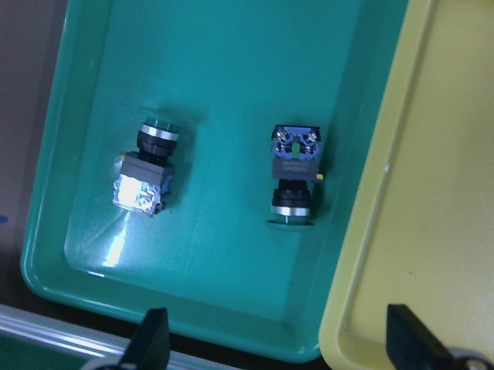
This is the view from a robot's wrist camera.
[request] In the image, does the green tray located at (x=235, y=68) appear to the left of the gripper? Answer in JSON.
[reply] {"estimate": true}
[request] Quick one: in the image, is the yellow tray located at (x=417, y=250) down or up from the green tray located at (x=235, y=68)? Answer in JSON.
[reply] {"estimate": "down"}
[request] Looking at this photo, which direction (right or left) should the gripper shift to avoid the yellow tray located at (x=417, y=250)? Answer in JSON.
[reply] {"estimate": "left"}
